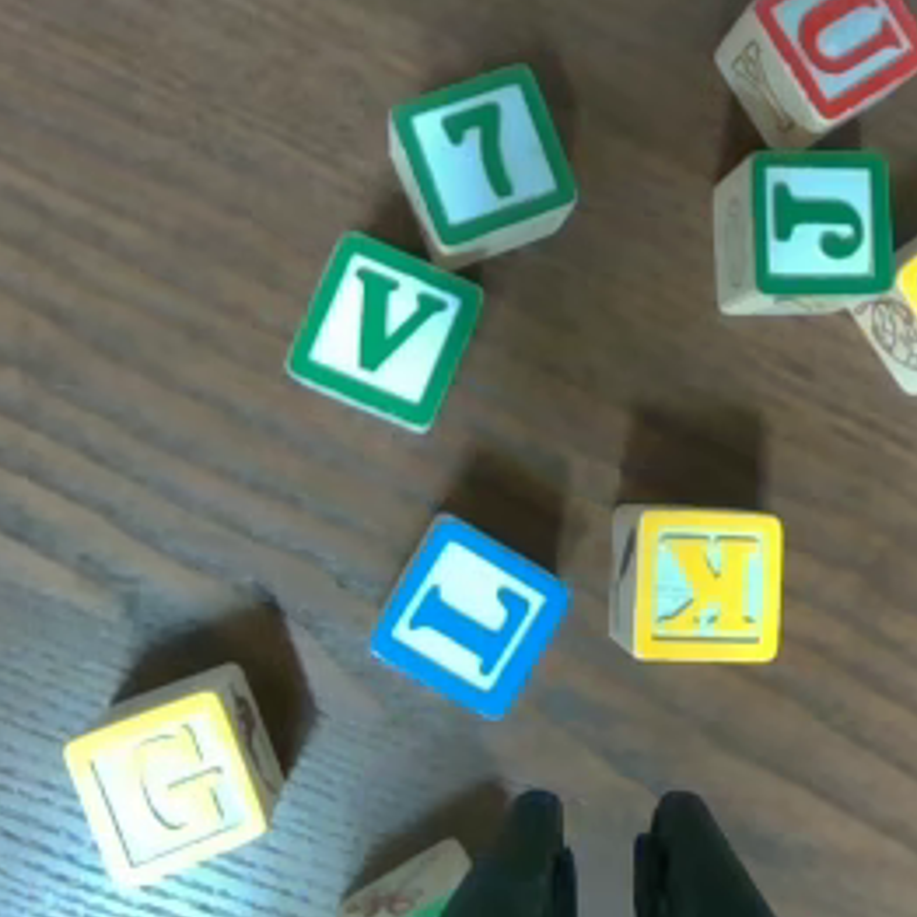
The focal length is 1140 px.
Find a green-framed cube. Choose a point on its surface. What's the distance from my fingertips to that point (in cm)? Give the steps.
Where the fingertips would meet: pixel (585, 859), depth ≈ 9.5 cm
Green-framed cube: pixel (484, 169), depth ≈ 22.3 cm
Forward = object depth − fingertip depth = 22.3 − 9.5 = 12.8 cm
Right of the fingertips ≈ -2.1 cm
Down from the fingertips ≈ -9.0 cm
Distance = √(forward² + right² + down²) = √(12.8² + (-2.1)² + (-9.0)²) = 15.8 cm
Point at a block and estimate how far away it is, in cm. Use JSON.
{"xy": [824, 47], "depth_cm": 23.4}
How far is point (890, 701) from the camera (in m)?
0.268
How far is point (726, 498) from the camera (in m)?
0.261
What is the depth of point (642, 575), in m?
0.227
